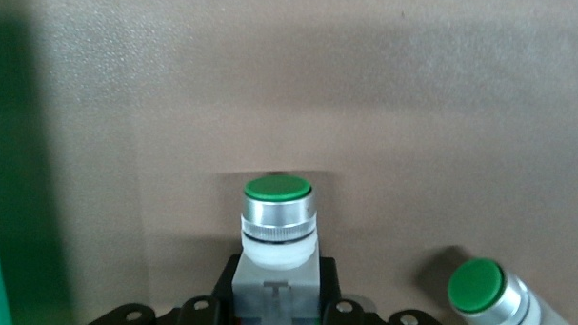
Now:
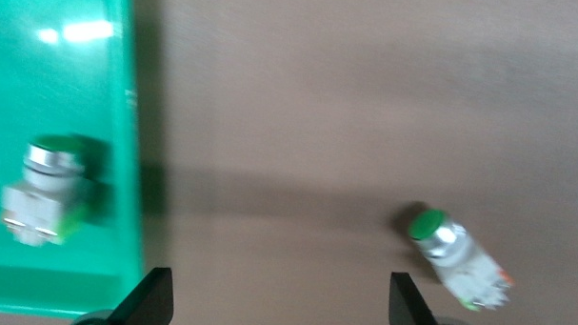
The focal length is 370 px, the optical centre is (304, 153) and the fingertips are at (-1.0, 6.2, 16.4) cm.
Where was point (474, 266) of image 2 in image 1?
out of view
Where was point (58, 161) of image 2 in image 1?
out of view
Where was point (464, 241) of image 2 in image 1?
[531, 306]
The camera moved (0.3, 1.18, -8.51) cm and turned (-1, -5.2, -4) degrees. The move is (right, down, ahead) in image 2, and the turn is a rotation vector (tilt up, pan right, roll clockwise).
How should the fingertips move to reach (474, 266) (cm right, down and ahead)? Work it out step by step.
Match in image 1: out of view, so can't triangulate
Depth by eye ≈ 21.7 cm
Right of the camera = (x − centre x) × depth / focal length = (474 − 304) × 21.7 / 370 = 10.0 cm
Down from the camera = (y − centre y) × depth / focal length = (266 − 153) × 21.7 / 370 = 6.6 cm
Offset = (right, down, depth) − fingertips = (10.0, 6.6, 21.7) − (-1.0, 6.2, 16.4) = (11.0, 0.4, 5.3) cm
Would the fingertips close on that exact spot? no
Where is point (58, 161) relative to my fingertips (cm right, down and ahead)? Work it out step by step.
Match in image 1: out of view, so can't triangulate
Depth by eye ≈ 21.2 cm
Right of the camera ≈ -14.3 cm
Down from the camera ≈ 0.5 cm
Offset = (right, down, depth) − fingertips = (-14.3, 0.5, 21.2) − (-1.0, 6.2, 16.4) = (-13.3, -5.7, 4.8) cm
Would the fingertips close on that exact spot? no
